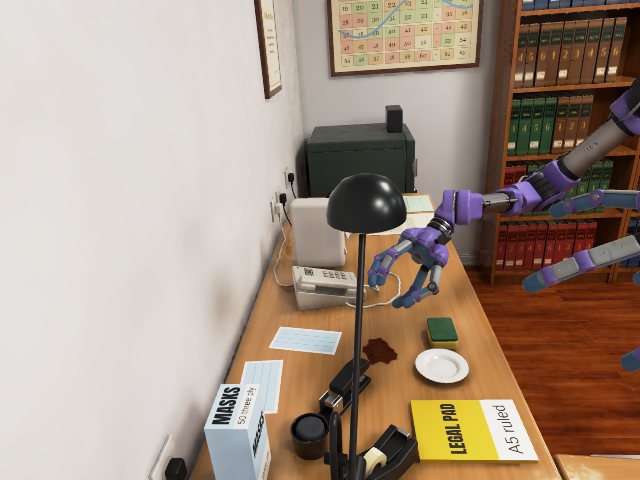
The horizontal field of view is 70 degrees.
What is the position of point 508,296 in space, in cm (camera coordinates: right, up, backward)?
(113.1, -33.9, -271.9)

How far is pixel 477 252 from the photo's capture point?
10.099ft

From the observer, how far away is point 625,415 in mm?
1853

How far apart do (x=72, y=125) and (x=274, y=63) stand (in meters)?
1.390

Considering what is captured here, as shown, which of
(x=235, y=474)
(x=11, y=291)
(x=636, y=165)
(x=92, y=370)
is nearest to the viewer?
(x=11, y=291)

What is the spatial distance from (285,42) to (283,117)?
43.1 cm

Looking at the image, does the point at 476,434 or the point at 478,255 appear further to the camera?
the point at 478,255

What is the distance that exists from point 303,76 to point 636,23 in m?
1.805

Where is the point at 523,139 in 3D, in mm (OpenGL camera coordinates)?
(1111, 549, -2476)

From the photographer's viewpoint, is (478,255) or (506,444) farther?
(478,255)

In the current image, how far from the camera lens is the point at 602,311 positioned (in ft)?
8.256

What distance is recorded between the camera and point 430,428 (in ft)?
2.917

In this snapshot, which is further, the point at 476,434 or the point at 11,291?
the point at 476,434

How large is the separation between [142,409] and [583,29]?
2.561 metres

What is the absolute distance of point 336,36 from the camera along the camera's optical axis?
2576 millimetres

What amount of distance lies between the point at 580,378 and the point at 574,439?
383mm

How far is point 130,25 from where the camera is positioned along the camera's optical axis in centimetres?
70.3

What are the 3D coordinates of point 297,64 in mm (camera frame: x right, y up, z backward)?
(-133, 1034, -2671)

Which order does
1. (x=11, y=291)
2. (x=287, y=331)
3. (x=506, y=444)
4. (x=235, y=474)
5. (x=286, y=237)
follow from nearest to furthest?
(x=11, y=291)
(x=235, y=474)
(x=506, y=444)
(x=287, y=331)
(x=286, y=237)

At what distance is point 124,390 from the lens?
650 millimetres

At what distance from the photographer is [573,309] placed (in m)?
2.552

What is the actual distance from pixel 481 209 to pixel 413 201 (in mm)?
967

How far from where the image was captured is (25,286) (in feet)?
1.530
